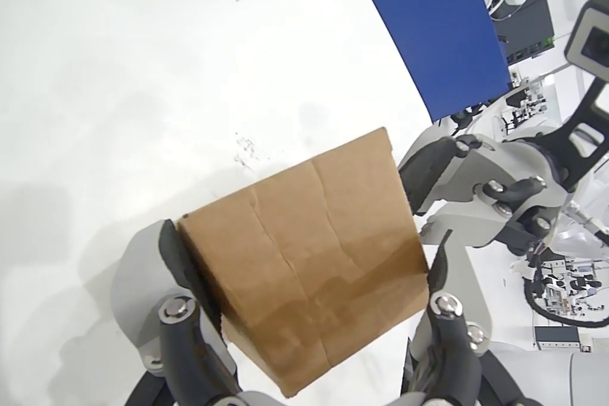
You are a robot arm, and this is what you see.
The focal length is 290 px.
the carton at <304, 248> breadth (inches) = 3.3
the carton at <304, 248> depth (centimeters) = 10.5
